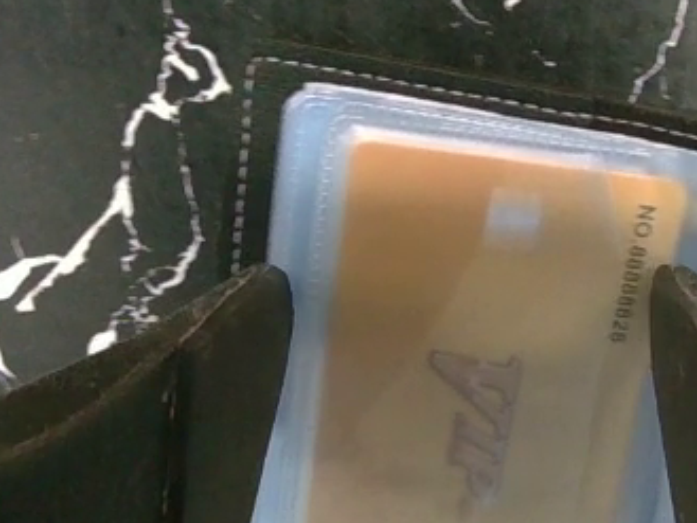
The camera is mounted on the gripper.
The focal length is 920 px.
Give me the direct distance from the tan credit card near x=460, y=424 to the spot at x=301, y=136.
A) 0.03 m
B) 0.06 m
B
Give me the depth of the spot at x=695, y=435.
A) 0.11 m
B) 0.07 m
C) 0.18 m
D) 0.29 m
A
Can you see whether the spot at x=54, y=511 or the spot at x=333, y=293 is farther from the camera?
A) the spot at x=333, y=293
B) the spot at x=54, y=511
A
